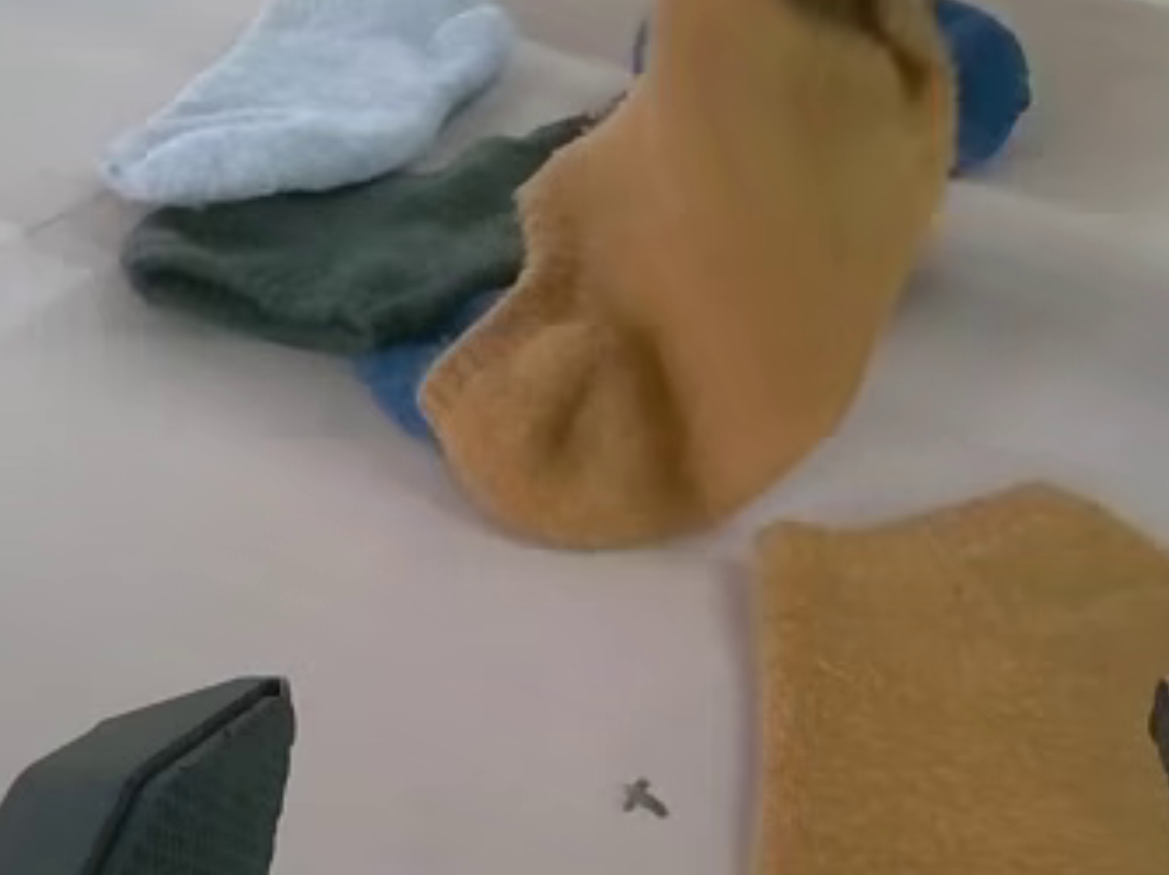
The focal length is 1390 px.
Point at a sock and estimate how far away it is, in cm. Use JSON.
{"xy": [722, 239], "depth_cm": 24.6}
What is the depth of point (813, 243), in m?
0.250
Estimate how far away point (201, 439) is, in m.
0.283
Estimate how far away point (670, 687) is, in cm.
24.3
